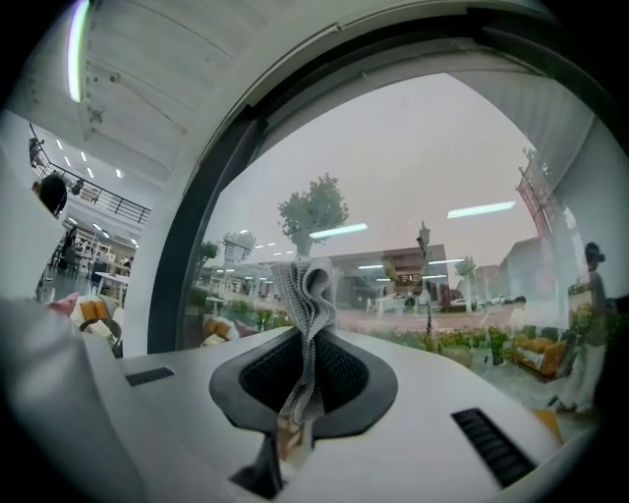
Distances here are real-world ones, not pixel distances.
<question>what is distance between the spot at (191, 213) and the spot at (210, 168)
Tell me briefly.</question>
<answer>Best guess: 11.2 inches.</answer>
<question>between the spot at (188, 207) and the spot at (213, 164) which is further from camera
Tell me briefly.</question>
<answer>the spot at (213, 164)</answer>
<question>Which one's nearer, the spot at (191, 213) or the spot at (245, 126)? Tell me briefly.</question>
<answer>The spot at (191, 213), by the look of it.</answer>
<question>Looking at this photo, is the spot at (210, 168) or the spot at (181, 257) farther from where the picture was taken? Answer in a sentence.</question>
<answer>The farther one is the spot at (210, 168).</answer>
